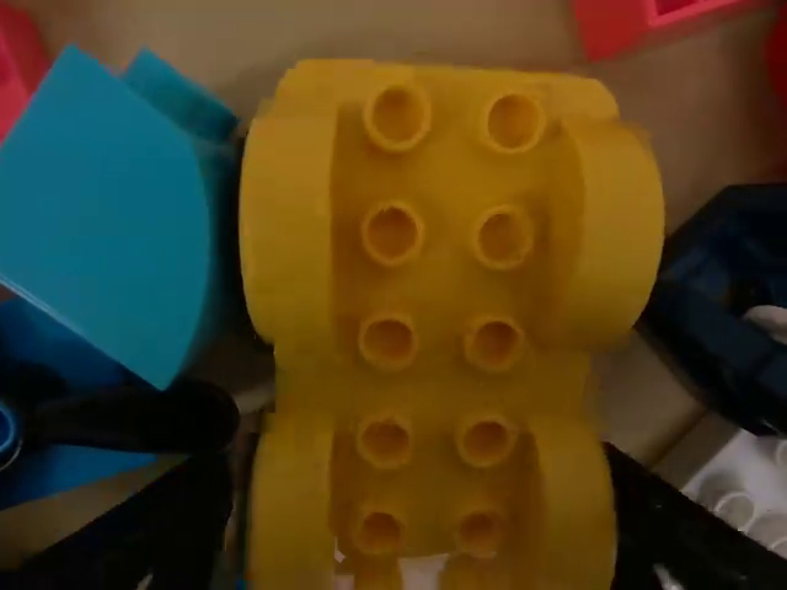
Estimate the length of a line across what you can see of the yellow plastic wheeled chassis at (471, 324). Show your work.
True size: about 5.4 cm
Edge pixels: (253, 324), (632, 324)
Size in pixels = 632 - 253 = 379 px
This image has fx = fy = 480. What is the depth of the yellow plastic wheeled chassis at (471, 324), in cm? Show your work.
Depth = focal length * true size / size in pixels = 480 * 5.4 / 379 = 6.8 cm
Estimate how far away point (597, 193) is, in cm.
6.3
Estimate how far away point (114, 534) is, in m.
0.06
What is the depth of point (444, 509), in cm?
7.7
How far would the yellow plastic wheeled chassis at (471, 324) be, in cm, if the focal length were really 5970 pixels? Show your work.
Depth = focal length * true size / size in pixels = 5970 * 5.4 / 379 = 85.1 cm
